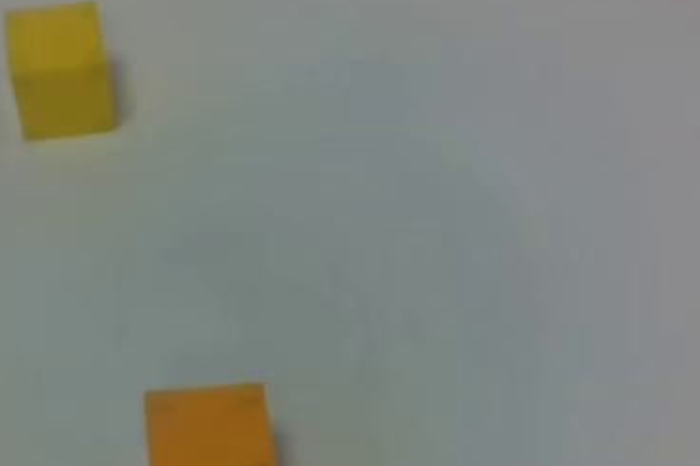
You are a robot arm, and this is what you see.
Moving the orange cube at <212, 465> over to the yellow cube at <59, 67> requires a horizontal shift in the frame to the left.
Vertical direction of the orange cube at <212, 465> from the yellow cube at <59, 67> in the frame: down
